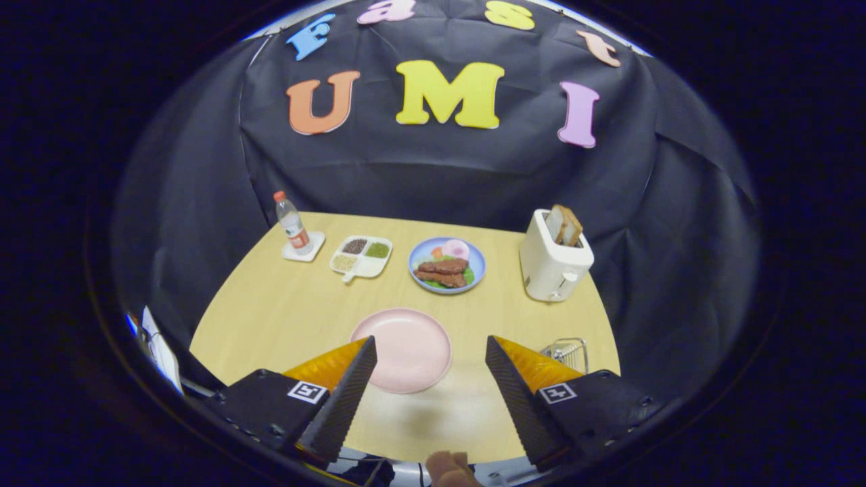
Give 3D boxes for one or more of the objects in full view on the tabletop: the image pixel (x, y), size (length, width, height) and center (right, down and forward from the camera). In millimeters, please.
- white divided dish: [364, 266]; [151, 119, 19]; [-190, 64, 567] mm

